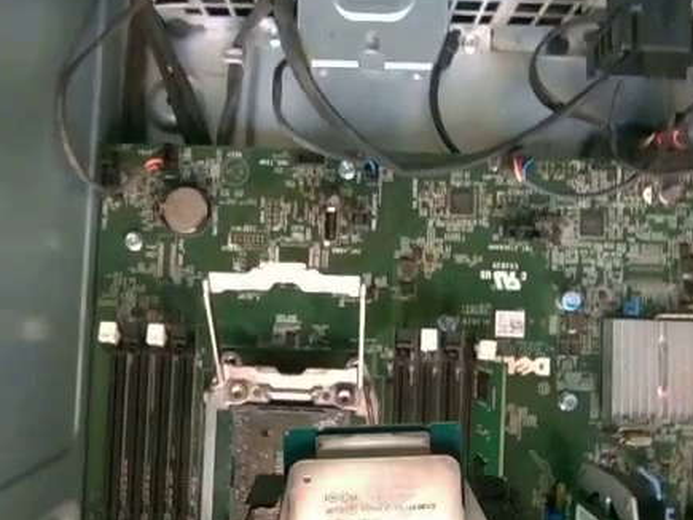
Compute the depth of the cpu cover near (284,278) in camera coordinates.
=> Approximately 28.0cm.
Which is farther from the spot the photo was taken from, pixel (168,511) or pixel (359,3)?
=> Pixel (168,511).
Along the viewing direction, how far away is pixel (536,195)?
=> Approximately 28.3cm.
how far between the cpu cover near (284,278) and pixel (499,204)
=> Approximately 10.1cm.
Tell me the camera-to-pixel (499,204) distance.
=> Approximately 28.2cm.
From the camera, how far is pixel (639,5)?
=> Approximately 21.0cm.
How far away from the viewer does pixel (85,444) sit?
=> Approximately 27.9cm.
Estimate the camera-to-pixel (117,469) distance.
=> Approximately 27.5cm.
